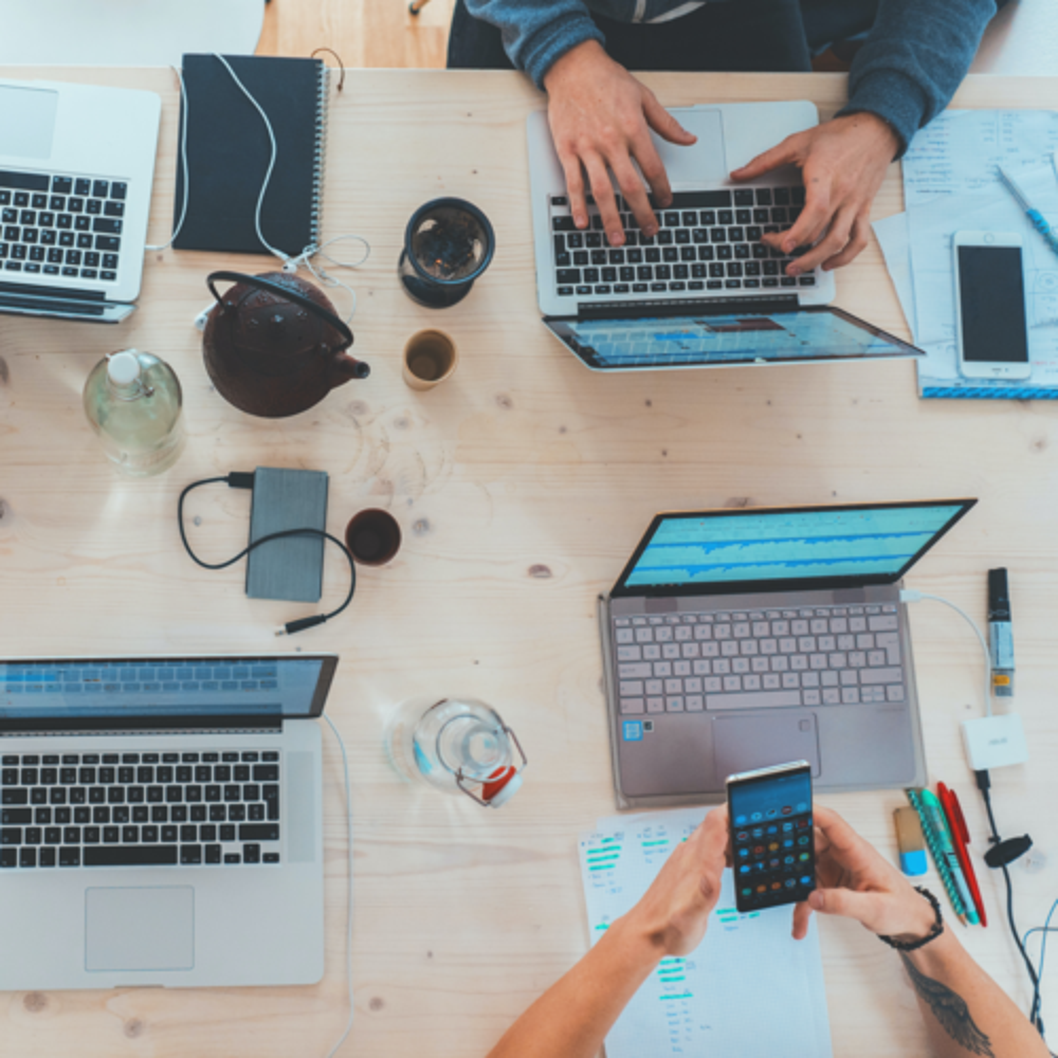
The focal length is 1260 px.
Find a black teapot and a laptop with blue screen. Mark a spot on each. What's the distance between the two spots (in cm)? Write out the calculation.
Black teapot: at (276, 343), depth ~ 108.4 cm
Laptop with blue screen: at (769, 648), depth ~ 125.3 cm
Gap in the image plane ~ 53.3 cm
Depth gap = 125.3 - 108.4 = 16.9 cm
Straight-line distance = sqrt(gap in the image plane**2 + depth gap**2) = sqrt(53.3**2 + 16.9**2) = 55.9 cm
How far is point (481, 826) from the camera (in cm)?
121.7
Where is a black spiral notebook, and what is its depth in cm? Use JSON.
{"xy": [250, 153], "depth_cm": 124.9}
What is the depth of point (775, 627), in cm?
125.4
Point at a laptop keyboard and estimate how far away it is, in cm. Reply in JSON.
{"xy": [758, 659], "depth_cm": 125.1}
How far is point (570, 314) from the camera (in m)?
1.270
